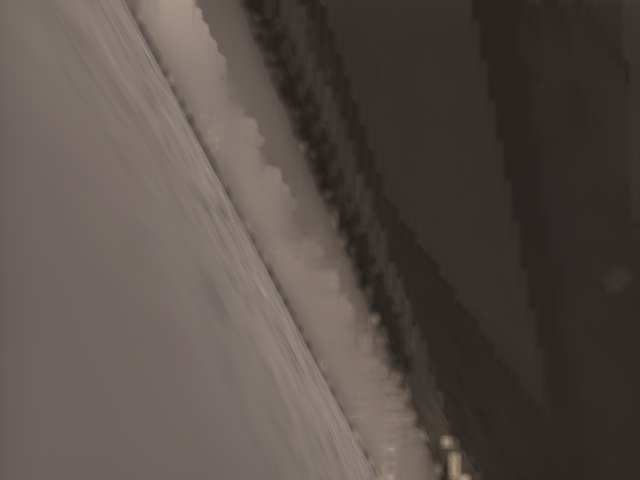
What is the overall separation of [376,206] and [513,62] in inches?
9.05

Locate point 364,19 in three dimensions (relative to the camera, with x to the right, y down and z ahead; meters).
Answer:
(0.026, -0.128, 0.218)

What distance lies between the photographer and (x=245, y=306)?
173 mm

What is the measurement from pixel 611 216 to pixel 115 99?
0.169 m

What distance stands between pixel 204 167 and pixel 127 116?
0.790ft

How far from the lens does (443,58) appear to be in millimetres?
170

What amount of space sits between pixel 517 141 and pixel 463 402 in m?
0.337

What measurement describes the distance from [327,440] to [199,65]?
44.0 centimetres

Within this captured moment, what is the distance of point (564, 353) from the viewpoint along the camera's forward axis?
19.0 centimetres

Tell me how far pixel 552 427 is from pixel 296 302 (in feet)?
1.344

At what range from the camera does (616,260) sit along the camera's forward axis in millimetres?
134

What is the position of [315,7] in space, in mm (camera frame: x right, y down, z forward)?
(-3, -170, 275)

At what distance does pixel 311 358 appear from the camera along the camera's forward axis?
0.576 m

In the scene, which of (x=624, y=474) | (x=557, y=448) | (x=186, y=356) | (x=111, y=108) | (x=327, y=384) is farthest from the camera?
(x=327, y=384)

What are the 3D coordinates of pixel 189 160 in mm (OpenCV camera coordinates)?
(-88, -54, 254)

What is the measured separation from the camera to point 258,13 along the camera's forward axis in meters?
0.433

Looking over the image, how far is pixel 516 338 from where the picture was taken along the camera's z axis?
229 mm

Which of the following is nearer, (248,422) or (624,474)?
(248,422)

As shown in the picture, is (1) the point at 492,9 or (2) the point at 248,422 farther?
(1) the point at 492,9

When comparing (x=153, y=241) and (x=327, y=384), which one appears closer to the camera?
(x=153, y=241)

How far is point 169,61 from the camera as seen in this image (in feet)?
1.492

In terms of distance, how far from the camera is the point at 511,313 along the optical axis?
220 mm

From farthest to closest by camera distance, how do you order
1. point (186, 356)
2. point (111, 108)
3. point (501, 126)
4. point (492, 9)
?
point (501, 126), point (492, 9), point (111, 108), point (186, 356)
